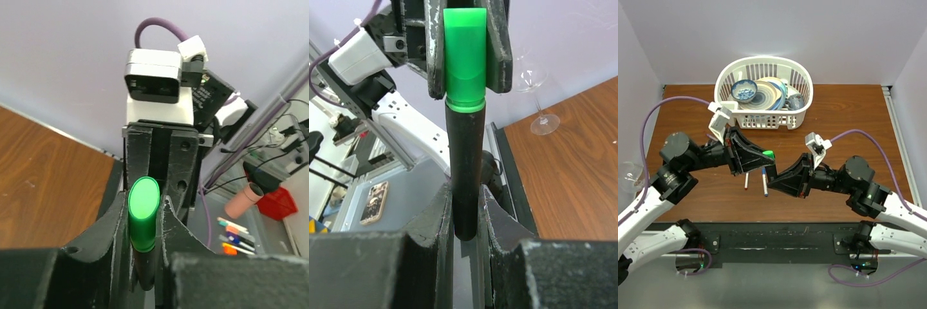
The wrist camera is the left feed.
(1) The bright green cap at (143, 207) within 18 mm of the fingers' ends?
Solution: No
